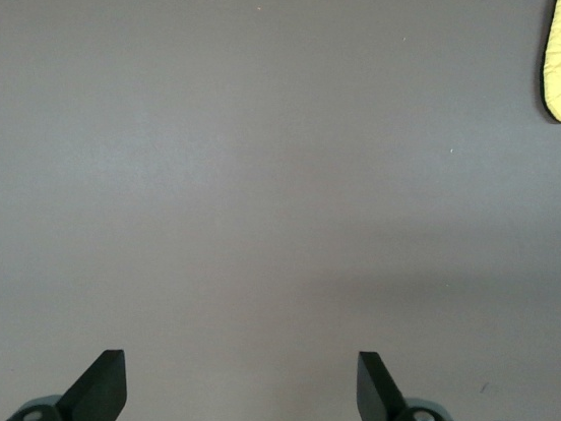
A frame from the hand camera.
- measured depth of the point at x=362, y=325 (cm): 62
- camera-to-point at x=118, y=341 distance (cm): 62
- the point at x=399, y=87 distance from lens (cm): 60
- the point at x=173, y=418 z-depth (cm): 63
